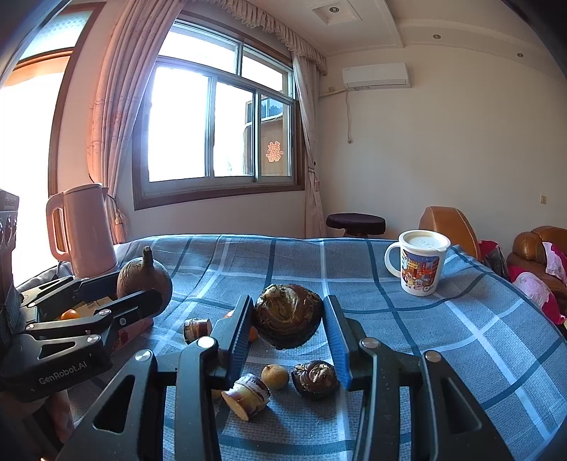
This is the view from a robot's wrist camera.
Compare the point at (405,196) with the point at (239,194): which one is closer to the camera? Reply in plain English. Of the point at (239,194) and the point at (405,196), the one nearer the lens is the point at (239,194).
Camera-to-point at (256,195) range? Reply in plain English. From the viewpoint of this photo, the point at (256,195) is 1.87 meters away.
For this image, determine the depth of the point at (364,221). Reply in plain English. The range from the camera to the point at (364,221) is 1.98 meters.
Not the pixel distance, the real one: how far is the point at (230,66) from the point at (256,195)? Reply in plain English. In the real scene, the point at (230,66) and the point at (256,195) are separated by 1.27 meters, point to point.
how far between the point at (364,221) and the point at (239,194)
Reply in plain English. A straight line from the point at (364,221) to the point at (239,194) would be 1.17 meters long.
